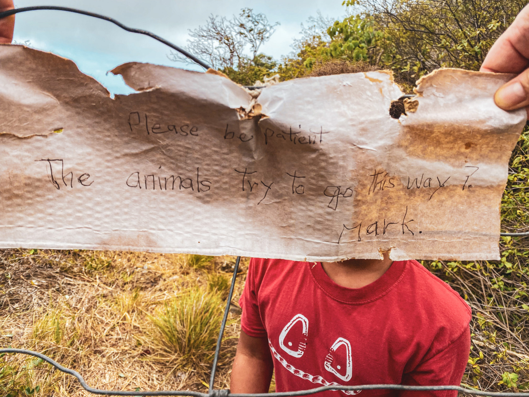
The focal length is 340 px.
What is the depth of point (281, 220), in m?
0.414
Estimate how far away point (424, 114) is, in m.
0.388
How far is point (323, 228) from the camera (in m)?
0.412
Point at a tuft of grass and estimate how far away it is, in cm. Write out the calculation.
Position in the image: (190, 327)
Edges: (183, 367), (197, 287)
Apparent size = √((197 - 183)² + (367 - 287)²) = 81 px
Real size ≈ 33.5 cm
Distance = focal length · real size / apparent size = 340 · 33.5 / 81 = 140.6 cm
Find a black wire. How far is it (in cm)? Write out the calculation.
Position in the image: (223, 326)
Edges: (209, 391), (238, 256)
Apparent size = √((238 - 209)² + (391 - 256)²) = 138 px
Real size ≈ 17.9 cm
Distance = focal length · real size / apparent size = 340 · 17.9 / 138 = 44.1 cm
